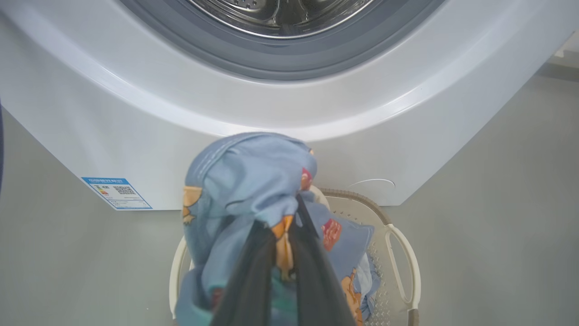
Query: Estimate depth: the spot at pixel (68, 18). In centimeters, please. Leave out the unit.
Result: 18
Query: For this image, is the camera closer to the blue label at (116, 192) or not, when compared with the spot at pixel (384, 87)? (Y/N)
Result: N
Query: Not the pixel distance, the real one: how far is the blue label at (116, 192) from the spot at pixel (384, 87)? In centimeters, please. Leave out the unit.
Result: 45
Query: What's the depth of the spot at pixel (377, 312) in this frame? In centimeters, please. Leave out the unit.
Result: 32
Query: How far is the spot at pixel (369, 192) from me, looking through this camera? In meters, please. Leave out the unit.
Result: 0.44
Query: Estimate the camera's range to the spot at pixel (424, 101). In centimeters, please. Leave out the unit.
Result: 26
